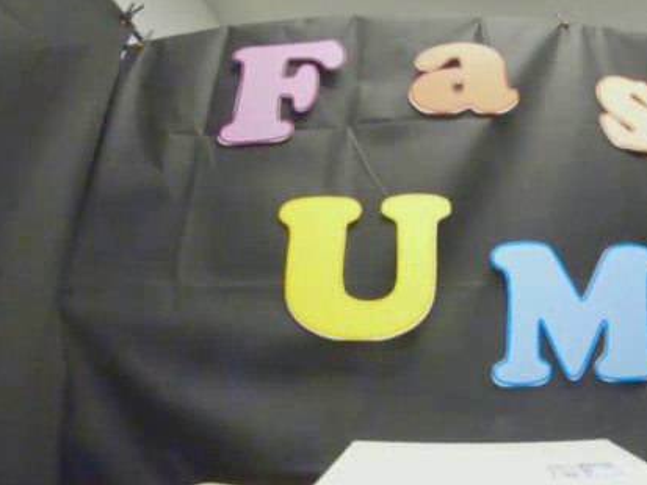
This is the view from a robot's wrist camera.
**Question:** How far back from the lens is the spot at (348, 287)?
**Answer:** 39.4 in

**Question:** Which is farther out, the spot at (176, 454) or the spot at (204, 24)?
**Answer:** the spot at (204, 24)

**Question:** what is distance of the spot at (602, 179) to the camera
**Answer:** 39.2 in

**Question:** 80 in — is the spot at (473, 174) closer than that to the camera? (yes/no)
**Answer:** yes

